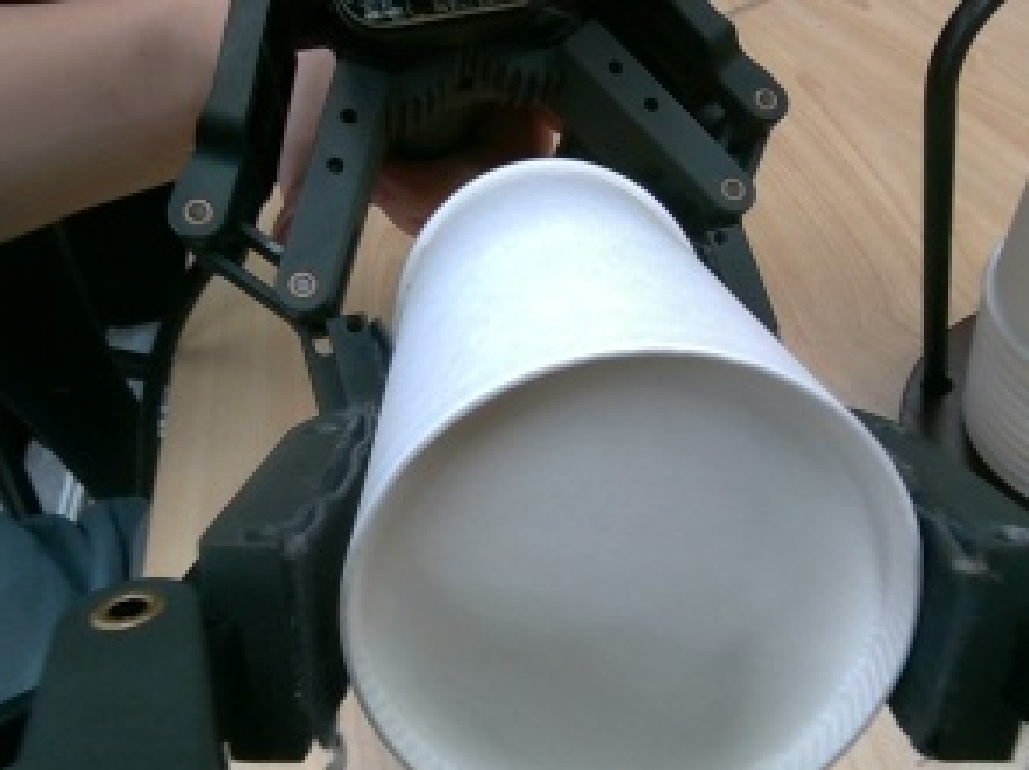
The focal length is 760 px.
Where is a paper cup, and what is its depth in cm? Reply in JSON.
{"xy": [631, 582], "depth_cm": 7.1}
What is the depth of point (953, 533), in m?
0.072
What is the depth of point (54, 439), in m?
0.451
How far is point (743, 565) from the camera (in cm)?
7.1
